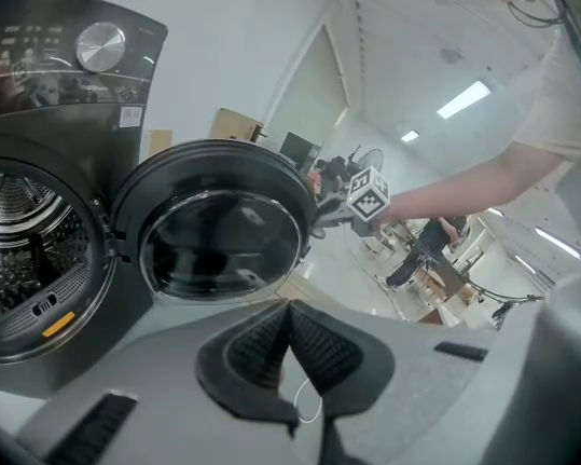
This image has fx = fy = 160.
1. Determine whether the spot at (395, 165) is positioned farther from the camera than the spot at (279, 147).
yep
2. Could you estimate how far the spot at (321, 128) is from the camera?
3.62 metres
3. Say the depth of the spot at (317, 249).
2.23 metres
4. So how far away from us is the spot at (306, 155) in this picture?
2.04 metres
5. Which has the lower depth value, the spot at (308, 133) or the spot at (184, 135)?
the spot at (184, 135)
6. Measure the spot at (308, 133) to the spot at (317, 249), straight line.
2.55 metres
